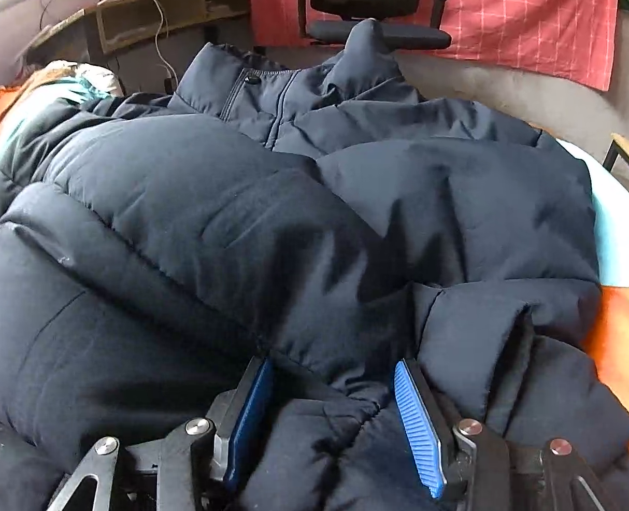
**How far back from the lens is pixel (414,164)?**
15.0 centimetres.

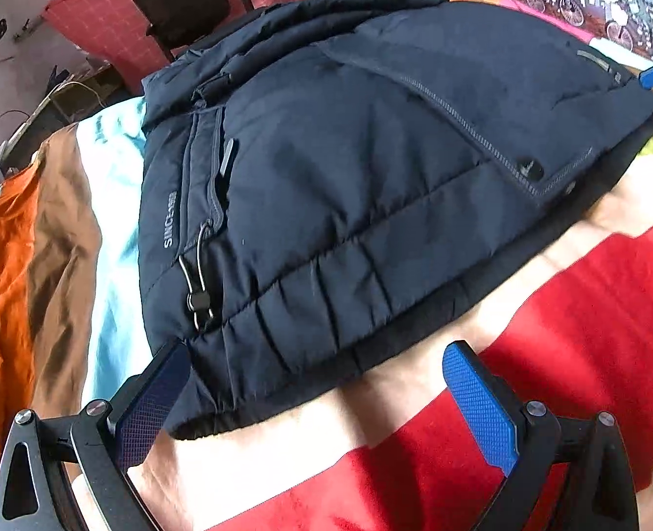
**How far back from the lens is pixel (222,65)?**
27.2 centimetres.

